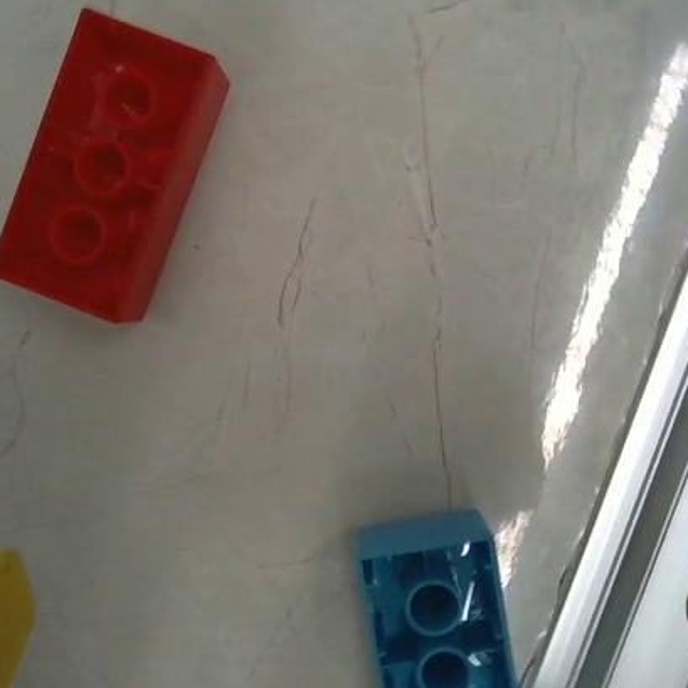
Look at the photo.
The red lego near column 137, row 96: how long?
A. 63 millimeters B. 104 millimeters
A. 63 millimeters
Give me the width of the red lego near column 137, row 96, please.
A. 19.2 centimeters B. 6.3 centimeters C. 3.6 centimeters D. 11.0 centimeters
C. 3.6 centimeters
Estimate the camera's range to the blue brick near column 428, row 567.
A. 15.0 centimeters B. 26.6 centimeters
A. 15.0 centimeters
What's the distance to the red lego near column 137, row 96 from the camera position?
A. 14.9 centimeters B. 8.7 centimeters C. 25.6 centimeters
A. 14.9 centimeters
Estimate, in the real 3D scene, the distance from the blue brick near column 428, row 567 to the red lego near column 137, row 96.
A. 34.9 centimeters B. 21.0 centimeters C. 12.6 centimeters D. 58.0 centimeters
C. 12.6 centimeters
